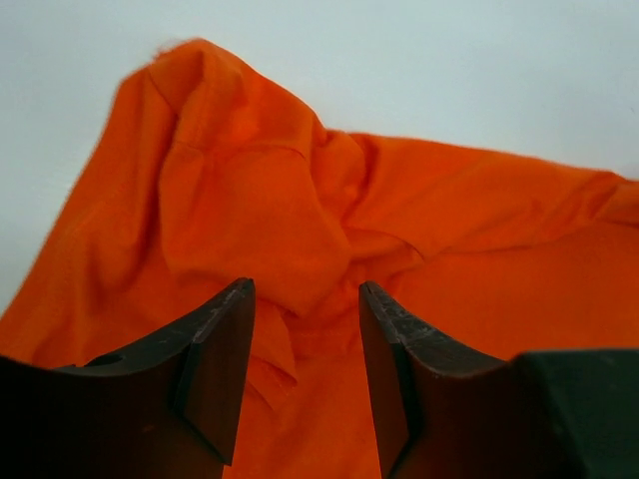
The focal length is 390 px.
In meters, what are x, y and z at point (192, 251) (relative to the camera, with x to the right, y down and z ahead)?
(-0.067, 0.003, 0.201)

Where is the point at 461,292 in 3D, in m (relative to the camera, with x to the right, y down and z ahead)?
(0.102, 0.035, 0.284)

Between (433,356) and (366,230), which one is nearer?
(433,356)

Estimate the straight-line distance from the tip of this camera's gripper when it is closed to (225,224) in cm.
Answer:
7.6

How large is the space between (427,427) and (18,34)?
0.292 m

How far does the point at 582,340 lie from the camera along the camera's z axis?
1.007ft

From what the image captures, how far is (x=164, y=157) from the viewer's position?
22.2cm

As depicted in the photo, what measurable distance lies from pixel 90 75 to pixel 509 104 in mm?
296

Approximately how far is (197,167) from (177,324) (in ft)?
0.436

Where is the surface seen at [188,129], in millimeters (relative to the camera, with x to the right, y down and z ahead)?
(-70, -61, 204)

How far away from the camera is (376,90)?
27.7 cm

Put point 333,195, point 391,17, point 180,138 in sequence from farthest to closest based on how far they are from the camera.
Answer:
point 391,17 → point 333,195 → point 180,138

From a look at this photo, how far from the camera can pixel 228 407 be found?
0.423 ft

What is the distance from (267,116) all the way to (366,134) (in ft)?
0.229

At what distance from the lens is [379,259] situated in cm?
25.7

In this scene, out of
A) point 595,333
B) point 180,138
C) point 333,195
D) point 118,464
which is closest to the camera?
point 118,464

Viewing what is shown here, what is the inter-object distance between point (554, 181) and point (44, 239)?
1.127 feet

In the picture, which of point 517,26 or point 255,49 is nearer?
point 255,49

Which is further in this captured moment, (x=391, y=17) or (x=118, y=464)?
(x=391, y=17)

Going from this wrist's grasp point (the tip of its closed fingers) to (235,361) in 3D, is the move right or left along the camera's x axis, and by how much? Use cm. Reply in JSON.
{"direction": "left", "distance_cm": 2.3}

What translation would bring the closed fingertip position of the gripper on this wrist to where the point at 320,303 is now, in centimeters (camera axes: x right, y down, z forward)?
(0.5, 2.2, 10.4)

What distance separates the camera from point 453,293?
0.282 m

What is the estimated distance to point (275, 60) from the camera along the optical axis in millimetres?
260

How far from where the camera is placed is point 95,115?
0.760 ft

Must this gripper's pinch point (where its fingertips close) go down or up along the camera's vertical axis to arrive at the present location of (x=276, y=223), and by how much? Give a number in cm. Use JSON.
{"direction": "up", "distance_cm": 2.8}

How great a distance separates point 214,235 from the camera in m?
0.204

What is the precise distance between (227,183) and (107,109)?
0.309ft
